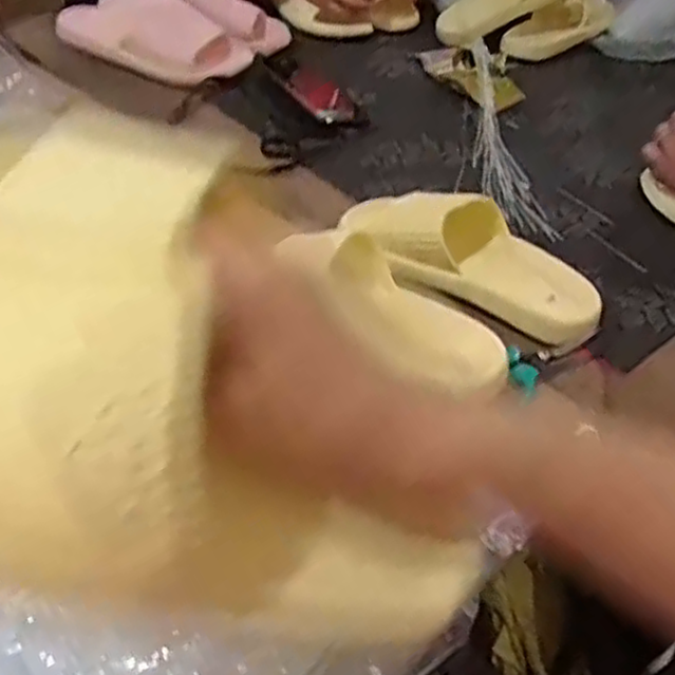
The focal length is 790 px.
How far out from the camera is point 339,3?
1.149 m

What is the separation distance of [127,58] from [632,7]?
80.5cm

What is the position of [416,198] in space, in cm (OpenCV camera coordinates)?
(7.4, -12.9, 73.0)

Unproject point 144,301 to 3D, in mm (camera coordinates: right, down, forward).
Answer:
(-59, -11, 242)

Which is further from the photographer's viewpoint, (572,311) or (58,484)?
(572,311)

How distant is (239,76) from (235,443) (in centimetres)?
80.0

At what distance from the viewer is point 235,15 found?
1.061 meters

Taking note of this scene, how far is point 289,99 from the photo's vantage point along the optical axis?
3.126ft

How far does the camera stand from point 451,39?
3.800ft

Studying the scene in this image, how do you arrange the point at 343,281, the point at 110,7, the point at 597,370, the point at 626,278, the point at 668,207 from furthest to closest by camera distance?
the point at 110,7 > the point at 668,207 > the point at 626,278 > the point at 597,370 > the point at 343,281

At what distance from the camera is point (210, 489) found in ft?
0.861

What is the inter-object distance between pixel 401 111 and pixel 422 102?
0.191ft

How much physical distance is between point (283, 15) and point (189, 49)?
0.240 metres

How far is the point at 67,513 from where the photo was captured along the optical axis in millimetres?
211

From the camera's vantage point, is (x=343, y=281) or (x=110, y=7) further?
(x=110, y=7)

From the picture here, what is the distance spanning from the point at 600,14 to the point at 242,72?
23.90 inches

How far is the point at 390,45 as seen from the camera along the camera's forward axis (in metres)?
1.172

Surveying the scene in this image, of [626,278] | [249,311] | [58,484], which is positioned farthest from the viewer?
[626,278]

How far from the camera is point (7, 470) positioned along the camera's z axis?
0.207 m

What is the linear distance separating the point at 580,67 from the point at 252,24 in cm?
49.6

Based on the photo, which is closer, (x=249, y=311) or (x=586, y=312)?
(x=249, y=311)

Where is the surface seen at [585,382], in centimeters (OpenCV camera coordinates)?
(20.1, 3.7, 63.5)

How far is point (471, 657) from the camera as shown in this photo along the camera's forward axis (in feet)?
3.229
